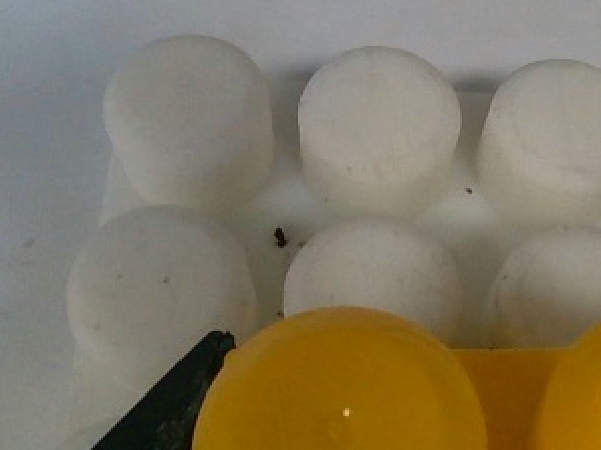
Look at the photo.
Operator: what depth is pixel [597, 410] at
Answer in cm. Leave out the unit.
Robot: 6.4
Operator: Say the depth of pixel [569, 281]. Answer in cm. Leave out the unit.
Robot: 12.0
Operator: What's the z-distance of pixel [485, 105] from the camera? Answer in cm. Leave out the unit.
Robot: 14.9
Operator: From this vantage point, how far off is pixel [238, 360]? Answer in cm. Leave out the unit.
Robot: 7.3
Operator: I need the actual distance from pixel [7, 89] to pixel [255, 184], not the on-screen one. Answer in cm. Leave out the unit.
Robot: 5.4
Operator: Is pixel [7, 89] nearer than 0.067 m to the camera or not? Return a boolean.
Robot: False
